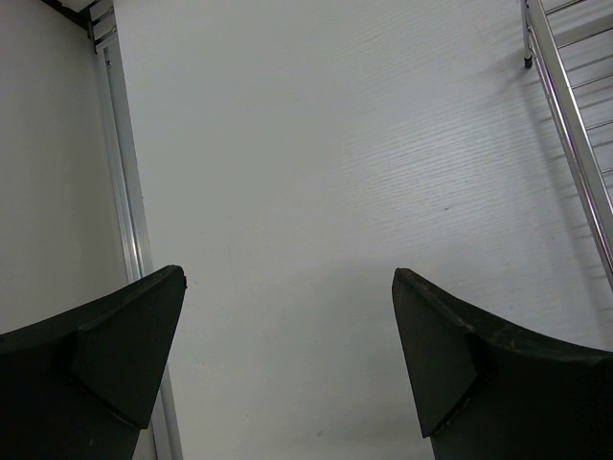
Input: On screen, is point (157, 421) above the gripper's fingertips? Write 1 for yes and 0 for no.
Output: 0
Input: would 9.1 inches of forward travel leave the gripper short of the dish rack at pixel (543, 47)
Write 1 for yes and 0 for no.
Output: 0
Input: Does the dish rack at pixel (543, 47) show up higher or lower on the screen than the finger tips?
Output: higher
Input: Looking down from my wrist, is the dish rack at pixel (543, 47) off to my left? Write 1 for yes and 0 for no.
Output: 0
